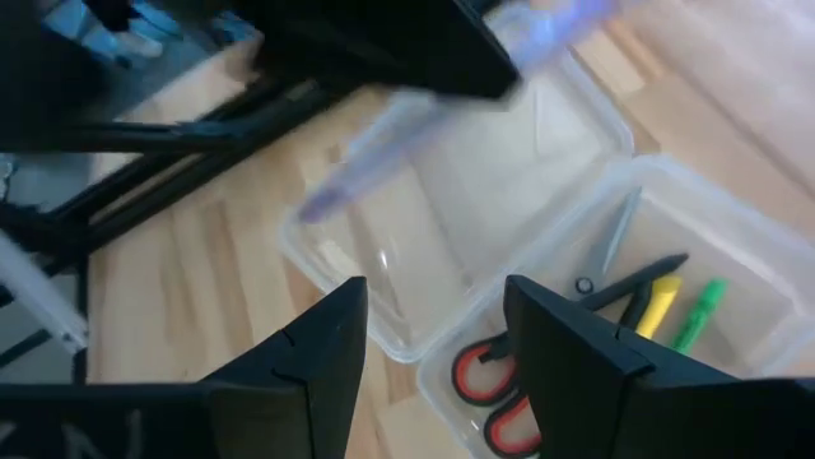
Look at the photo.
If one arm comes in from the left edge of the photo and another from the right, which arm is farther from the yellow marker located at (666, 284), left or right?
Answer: left
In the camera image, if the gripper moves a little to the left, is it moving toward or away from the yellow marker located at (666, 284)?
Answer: away from
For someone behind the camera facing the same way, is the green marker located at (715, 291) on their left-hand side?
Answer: no
